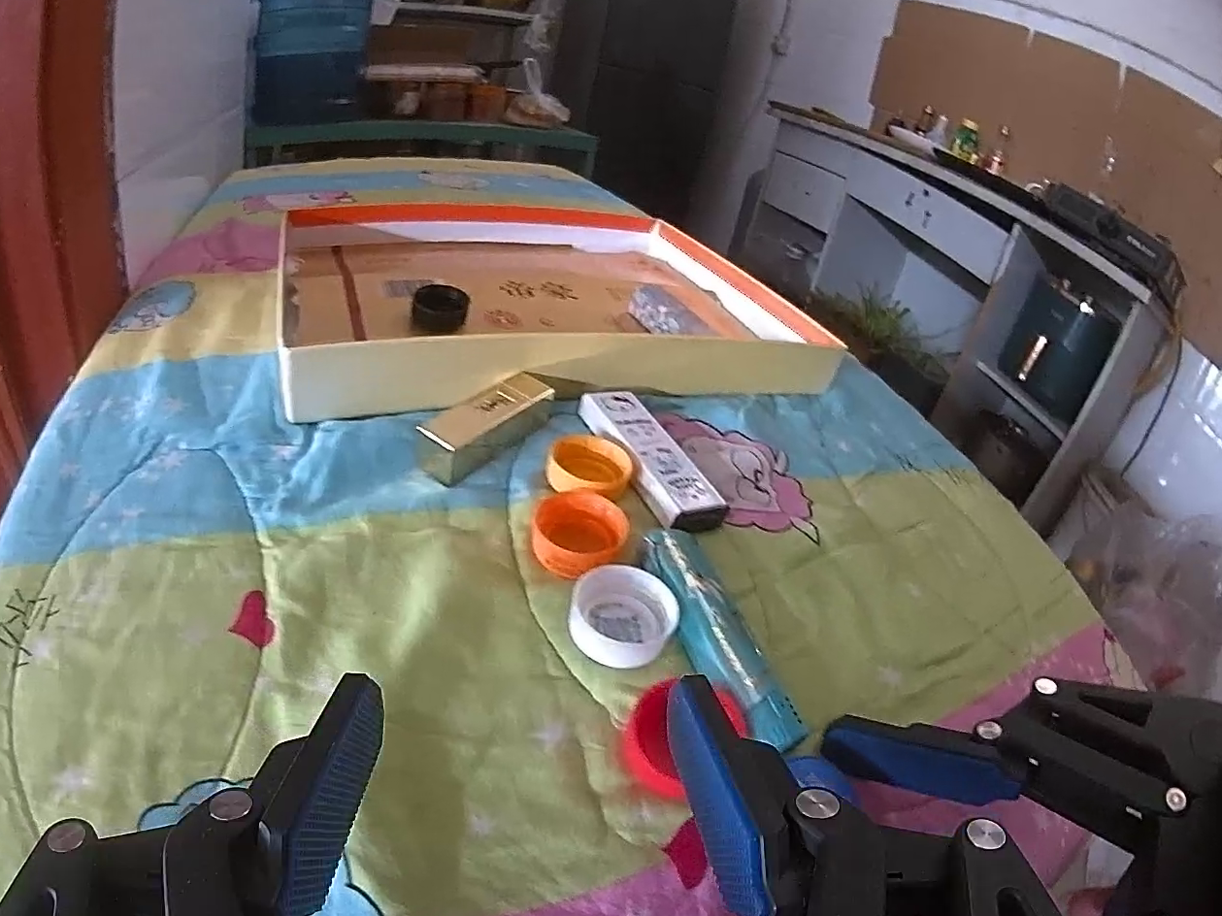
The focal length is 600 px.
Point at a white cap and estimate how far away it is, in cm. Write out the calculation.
Position in the image: (624, 616)
Opposite edges: (570, 600), (673, 634)
Apparent size = √((673 - 570)² + (634 - 600)²) = 108 px
Actual size ≈ 3.2 cm
Distance from the camera = focal length · actual size / apparent size = 600 · 3.2 / 108 = 17.8 cm
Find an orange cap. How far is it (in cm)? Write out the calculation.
Position in the image: (580, 463)
Opposite edges: (546, 459), (632, 471)
Apparent size = √((632 - 546)² + (471 - 459)²) = 87 px
Actual size ≈ 3.2 cm
Distance from the camera = focal length · actual size / apparent size = 600 · 3.2 / 87 = 22.1 cm
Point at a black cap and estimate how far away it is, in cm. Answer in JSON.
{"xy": [441, 310], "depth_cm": 28.8}
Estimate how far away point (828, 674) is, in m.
0.172
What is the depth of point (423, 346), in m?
0.220
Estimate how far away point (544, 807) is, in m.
0.132
